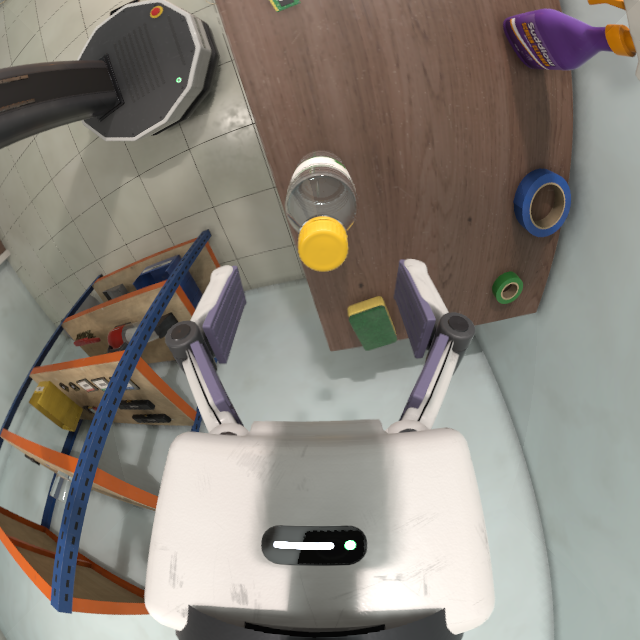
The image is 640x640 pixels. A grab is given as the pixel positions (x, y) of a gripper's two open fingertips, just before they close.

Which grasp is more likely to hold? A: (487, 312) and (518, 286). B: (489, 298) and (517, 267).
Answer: B

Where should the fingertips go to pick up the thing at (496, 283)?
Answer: [[490, 299], [522, 272]]

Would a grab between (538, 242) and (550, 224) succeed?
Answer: No

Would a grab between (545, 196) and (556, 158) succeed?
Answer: Yes

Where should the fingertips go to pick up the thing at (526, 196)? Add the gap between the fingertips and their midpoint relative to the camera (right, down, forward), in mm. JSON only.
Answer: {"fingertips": [[523, 234], [534, 214]], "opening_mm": 42, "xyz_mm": [345, -158, 346]}

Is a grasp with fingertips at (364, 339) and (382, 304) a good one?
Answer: No

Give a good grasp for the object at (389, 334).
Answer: [[350, 328], [394, 314]]

